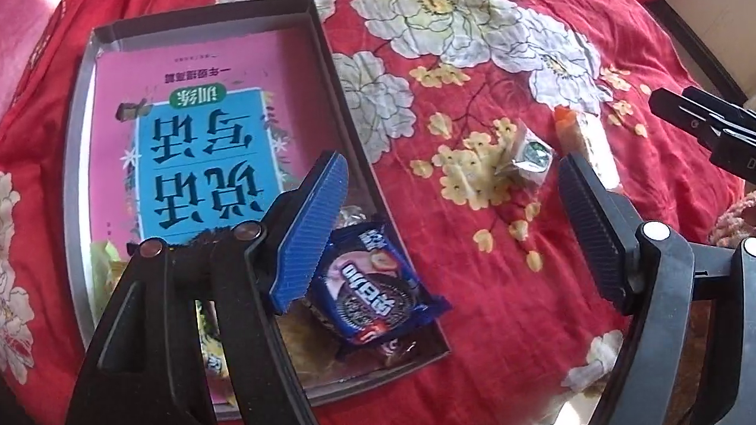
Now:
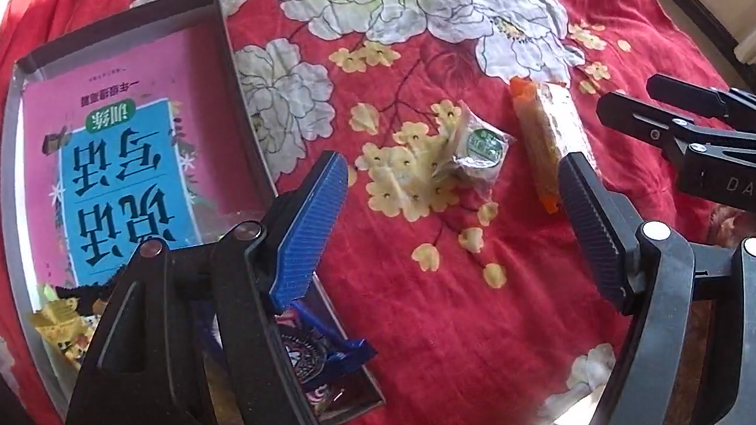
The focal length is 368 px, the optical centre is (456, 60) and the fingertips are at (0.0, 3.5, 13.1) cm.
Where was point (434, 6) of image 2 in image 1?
[496, 41]
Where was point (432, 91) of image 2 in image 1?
[495, 110]
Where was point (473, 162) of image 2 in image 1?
[528, 166]
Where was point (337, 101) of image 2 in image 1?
[418, 109]
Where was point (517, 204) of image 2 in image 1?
[555, 206]
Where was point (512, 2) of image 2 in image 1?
[558, 44]
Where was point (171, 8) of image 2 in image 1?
[264, 9]
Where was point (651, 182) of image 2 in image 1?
[661, 200]
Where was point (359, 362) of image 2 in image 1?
[435, 315]
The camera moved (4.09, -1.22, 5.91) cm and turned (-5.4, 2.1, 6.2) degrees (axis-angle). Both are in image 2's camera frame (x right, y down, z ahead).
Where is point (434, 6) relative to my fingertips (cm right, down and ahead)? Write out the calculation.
In image 1: (496, 41)
Lens distortion: small
With the camera's turn undone = (496, 41) rotated by (5.4, -2.1, -6.2) degrees = (479, 3)
Shift in x = 479 - 434 = 45 px
Pixels from centre = 479 - 456 = 23 px
Depth = (focal length * move right - pixels from centre * move ahead) / shift = (368 * 4.09 - 23 * 5.91) / 45 = (1505.12 - 135.93) / 45 = 1369.19 / 45 = 30.4 cm
Right of the camera = (x - centre x) * depth / focal length = (434 - 456) * 30.4 / 368 = -1.8 cm
Down from the camera = (y - centre y) * depth / focal length = (6 - 60) * 30.4 / 368 = -4.5 cm
From the fingertips = (right, down, depth) - fingertips = (-1.8, -4.5, 30.4) - (0.0, 3.5, 13.1) = (-1.8, -8.0, 17.3) cm
Between the fingers? no
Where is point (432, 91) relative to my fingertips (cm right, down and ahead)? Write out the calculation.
In image 1: (495, 110)
Lens distortion: small
With the camera's turn undone = (495, 110) rotated by (5.4, -2.1, -6.2) degrees = (484, 71)
Shift in x = 484 - 432 = 52 px
Pixels from centre = 484 - 456 = 28 px
Depth = (focal length * move right - pixels from centre * move ahead) / shift = (368 * 4.09 - 28 * 5.91) / 52 = (1505.12 - 165.48) / 52 = 1339.64 / 52 = 25.8 cm
Right of the camera = (x - centre x) * depth / focal length = (432 - 456) * 25.8 / 368 = -1.7 cm
Down from the camera = (y - centre y) * depth / focal length = (91 - 60) * 25.8 / 368 = 2.2 cm
From the fingertips = (right, down, depth) - fingertips = (-1.7, 2.2, 25.8) - (0.0, 3.5, 13.1) = (-1.7, -1.3, 12.7) cm
Between the fingers? no
